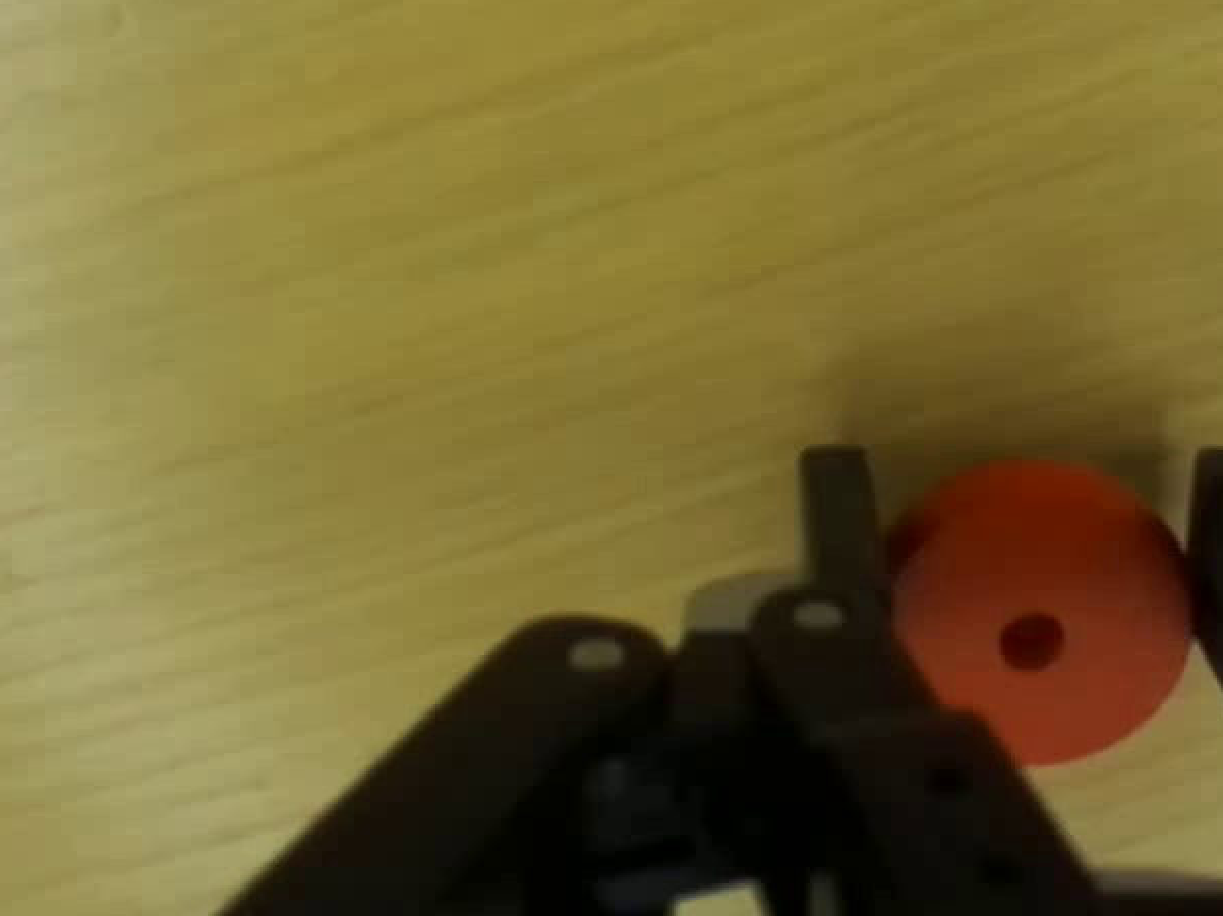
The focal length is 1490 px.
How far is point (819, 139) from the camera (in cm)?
16.5
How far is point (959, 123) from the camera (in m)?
0.165
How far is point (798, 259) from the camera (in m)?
0.169
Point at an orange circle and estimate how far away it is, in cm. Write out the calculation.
Pixel: (1046, 627)
Endpoints: (942, 487), (1147, 719)
Size in pixels = sqrt((1147 - 942)^2 + (719 - 487)^2) = 310 px
Real size: about 3.6 cm
Distance from the camera = focal length * real size / size in pixels = 1490 * 3.6 / 310 = 17.3 cm
